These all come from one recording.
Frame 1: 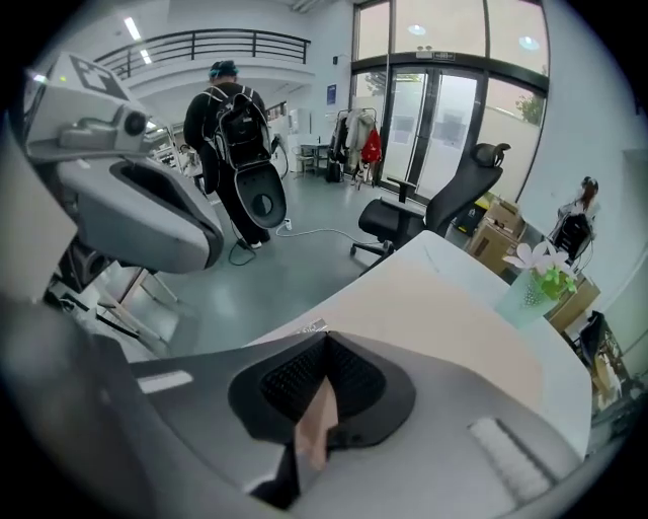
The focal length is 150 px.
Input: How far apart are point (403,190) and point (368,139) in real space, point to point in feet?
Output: 5.8 ft.
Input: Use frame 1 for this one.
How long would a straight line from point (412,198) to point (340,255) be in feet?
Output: 6.8 ft.
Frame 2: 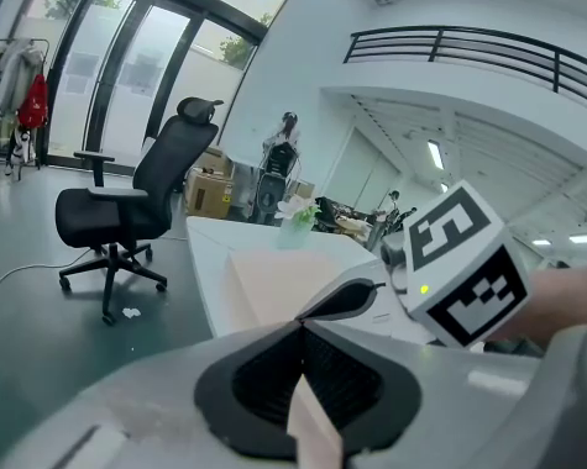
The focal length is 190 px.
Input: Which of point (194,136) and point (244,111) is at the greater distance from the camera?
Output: Point (244,111).
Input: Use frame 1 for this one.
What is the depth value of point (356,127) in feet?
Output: 6.7 ft.
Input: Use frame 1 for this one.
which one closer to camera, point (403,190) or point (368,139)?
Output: Point (403,190).
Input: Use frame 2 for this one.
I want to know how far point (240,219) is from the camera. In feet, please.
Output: 7.5 ft.
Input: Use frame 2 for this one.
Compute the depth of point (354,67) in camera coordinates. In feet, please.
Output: 6.6 ft.
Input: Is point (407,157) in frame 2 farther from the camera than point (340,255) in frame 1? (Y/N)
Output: Y.
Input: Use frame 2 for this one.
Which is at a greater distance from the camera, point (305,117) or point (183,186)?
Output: Point (305,117).
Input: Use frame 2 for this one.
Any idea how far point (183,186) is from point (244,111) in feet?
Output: 4.2 ft.
